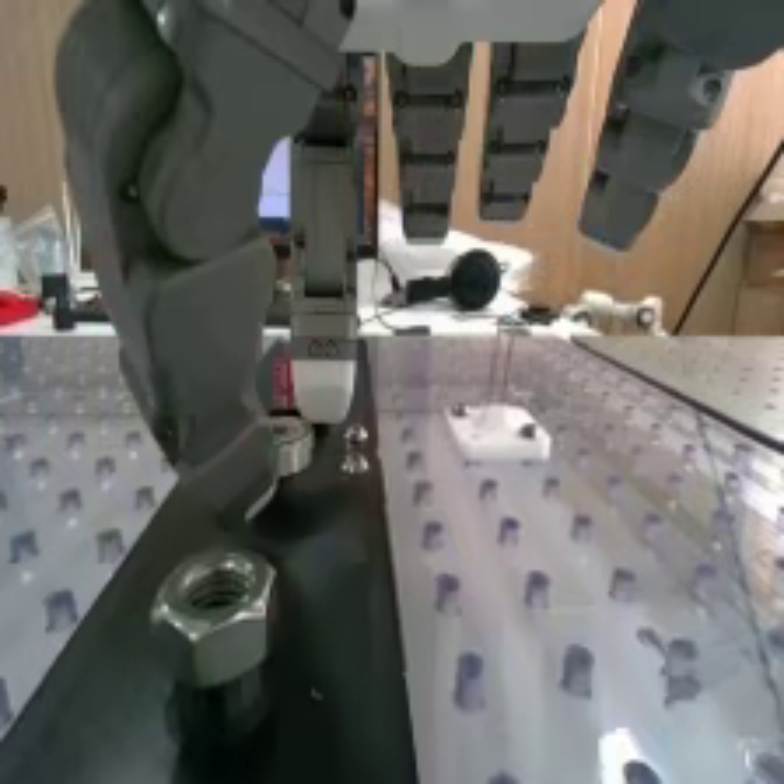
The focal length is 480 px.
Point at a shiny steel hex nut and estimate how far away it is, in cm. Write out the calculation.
Position in the image: (211, 617)
Opposite edges: (152, 613), (266, 624)
Size in the image = √((266 - 152)² + (624 - 613)²) = 115 px
Physical size ≈ 1.8 cm
Distance from the camera = focal length · physical size / size in the image = 480 · 1.8 / 115 = 7.5 cm
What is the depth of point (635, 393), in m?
0.283
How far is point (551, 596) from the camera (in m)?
0.124
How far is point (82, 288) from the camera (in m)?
1.090
